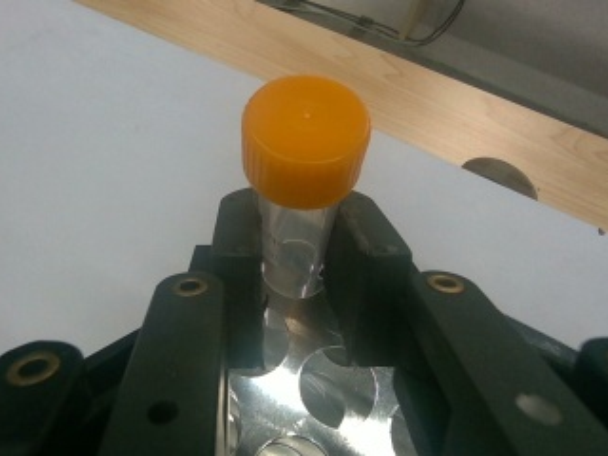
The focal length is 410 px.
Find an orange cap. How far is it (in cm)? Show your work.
Location: (304, 120)
Edge pixels: (305, 76), (305, 208)
Apparent size = 208 − 76 = 132 px
Actual size ≈ 2.0 cm
Distance from the camera = focal length × actual size ÷ apparent size = 410 × 2.0 ÷ 132 = 6.2 cm
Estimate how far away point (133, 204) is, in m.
0.207
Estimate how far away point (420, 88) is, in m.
0.297
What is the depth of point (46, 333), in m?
0.172
